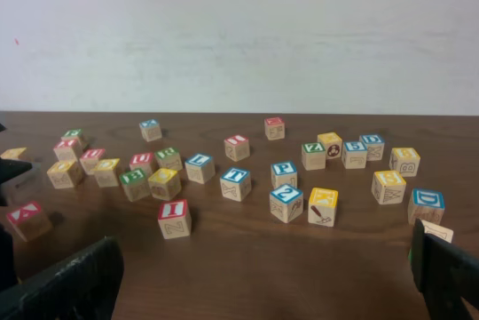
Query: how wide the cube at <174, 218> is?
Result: 33 mm.
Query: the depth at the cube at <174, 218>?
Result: 317 mm.
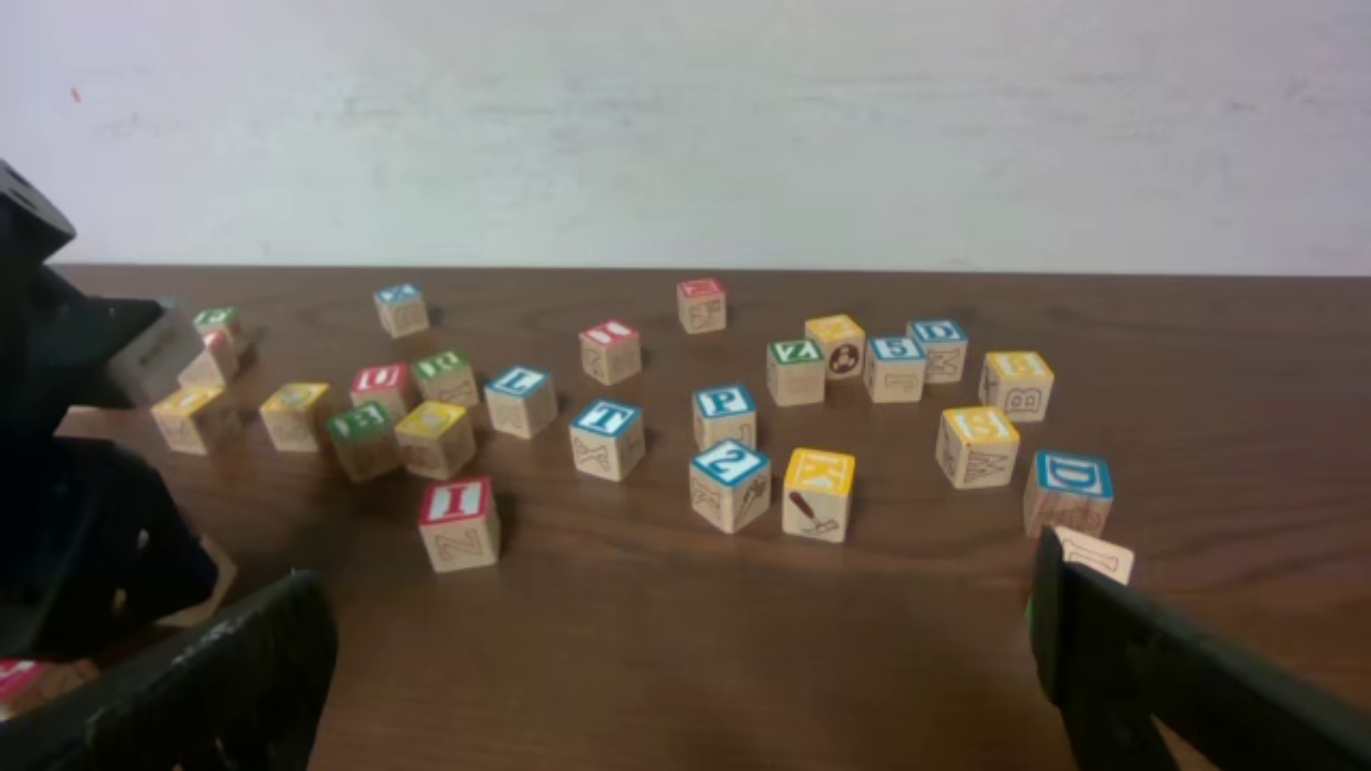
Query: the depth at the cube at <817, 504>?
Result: 324 mm.
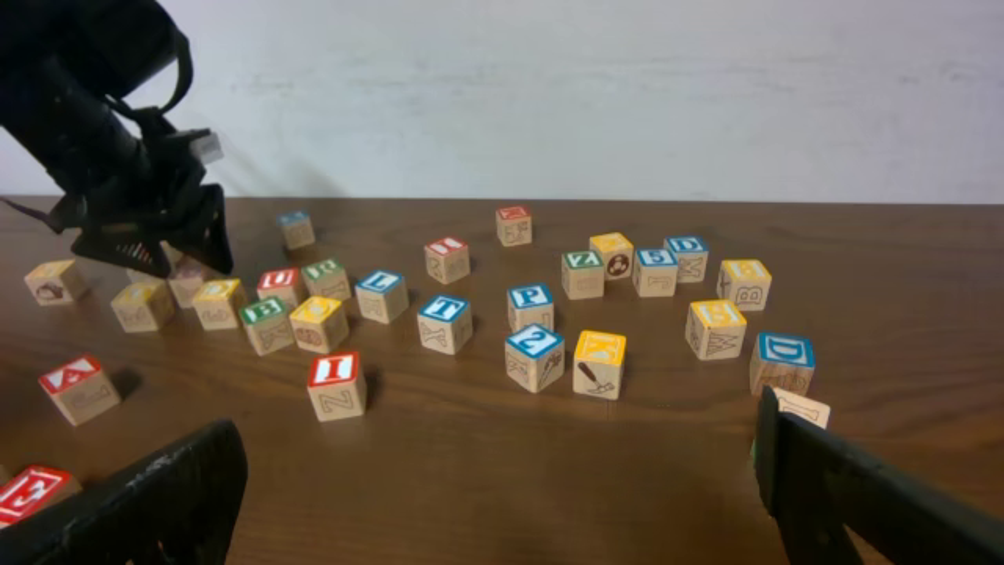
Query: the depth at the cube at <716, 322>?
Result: 351 mm.
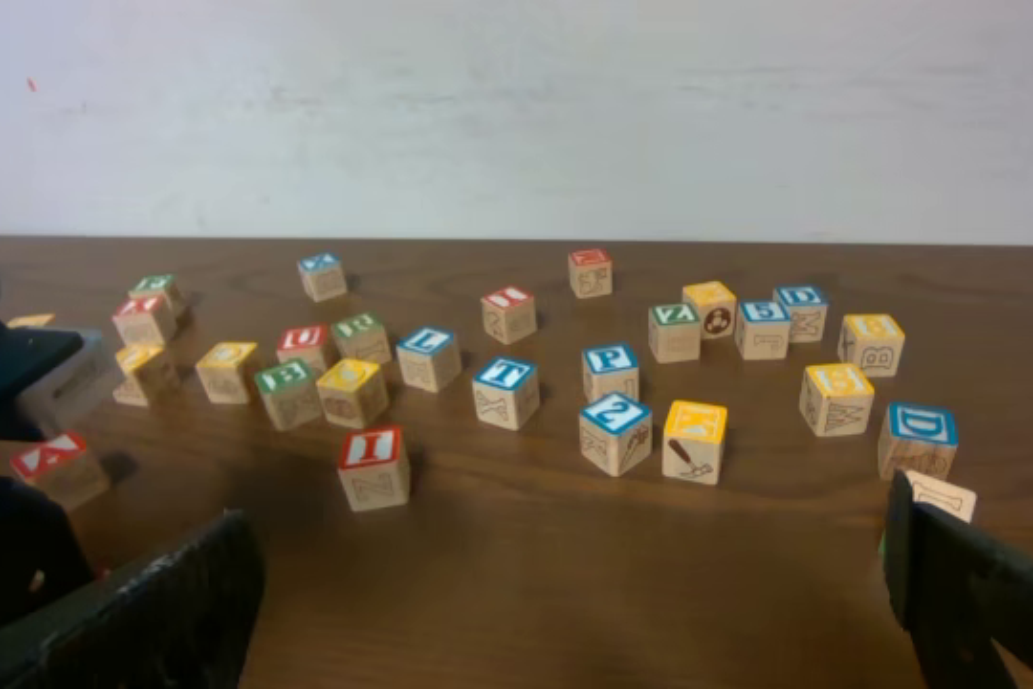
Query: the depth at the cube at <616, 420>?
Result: 333 mm.
